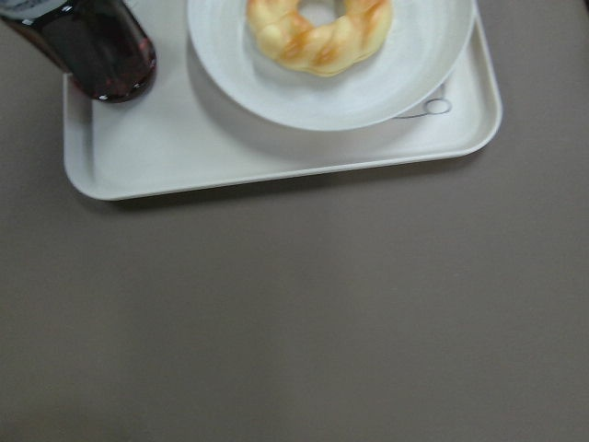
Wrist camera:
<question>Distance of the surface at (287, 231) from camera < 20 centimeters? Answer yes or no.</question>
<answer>no</answer>
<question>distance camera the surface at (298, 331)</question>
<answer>27.6 centimeters</answer>
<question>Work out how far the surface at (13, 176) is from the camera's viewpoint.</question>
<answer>31.2 centimeters</answer>
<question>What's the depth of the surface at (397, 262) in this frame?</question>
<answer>28.0 centimeters</answer>
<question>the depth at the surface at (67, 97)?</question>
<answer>31.0 centimeters</answer>
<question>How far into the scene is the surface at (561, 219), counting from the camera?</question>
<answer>27.9 centimeters</answer>
